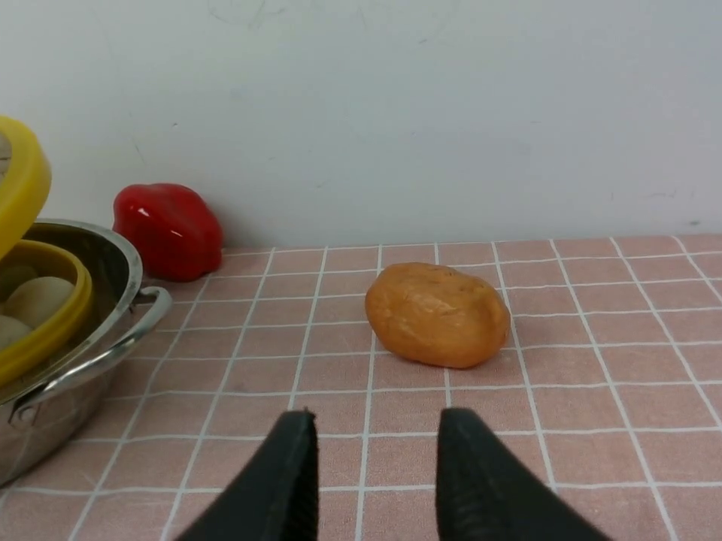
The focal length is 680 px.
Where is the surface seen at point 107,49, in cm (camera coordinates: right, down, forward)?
(-18.8, -16.4, 50.2)

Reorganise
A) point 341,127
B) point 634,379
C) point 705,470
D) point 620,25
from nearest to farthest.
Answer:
point 705,470 → point 634,379 → point 620,25 → point 341,127

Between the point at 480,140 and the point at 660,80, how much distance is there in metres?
0.129

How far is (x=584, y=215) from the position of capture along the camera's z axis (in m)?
0.550

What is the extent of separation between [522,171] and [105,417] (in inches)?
13.70

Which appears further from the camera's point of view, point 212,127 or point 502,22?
point 212,127

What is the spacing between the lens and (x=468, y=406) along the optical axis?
1.241 feet

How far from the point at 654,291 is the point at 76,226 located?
391 mm

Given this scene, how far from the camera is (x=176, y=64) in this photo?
1.657 feet

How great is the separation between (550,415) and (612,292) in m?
0.138

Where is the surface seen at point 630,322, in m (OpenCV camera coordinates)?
(0.170, 0.033, 0.438)

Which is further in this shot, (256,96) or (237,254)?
(237,254)

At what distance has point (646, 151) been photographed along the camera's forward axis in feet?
1.700

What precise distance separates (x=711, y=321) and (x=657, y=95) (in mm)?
169

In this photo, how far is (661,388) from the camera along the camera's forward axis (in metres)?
0.381

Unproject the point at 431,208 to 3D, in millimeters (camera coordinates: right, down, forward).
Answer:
(57, -51, 558)

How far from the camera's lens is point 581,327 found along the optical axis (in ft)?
1.439

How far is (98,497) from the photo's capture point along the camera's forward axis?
0.334m

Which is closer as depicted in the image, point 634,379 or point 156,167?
point 634,379

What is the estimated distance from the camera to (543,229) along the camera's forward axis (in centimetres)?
56.0

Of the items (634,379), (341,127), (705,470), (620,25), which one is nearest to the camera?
(705,470)

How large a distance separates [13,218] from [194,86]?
0.807ft

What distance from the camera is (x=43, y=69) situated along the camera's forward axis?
51.3 centimetres
